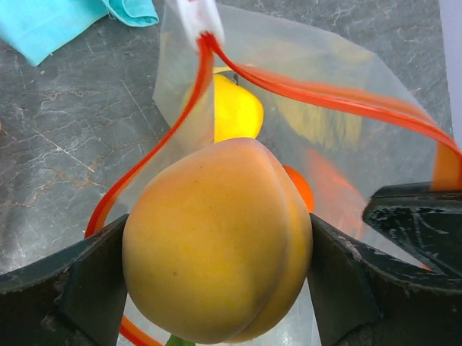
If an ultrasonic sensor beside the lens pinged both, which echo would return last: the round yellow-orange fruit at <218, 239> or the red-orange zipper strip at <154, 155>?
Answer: the red-orange zipper strip
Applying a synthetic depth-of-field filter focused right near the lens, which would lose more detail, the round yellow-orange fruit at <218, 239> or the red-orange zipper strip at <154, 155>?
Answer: the red-orange zipper strip
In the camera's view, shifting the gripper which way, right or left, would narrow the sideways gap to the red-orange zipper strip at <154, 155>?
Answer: left
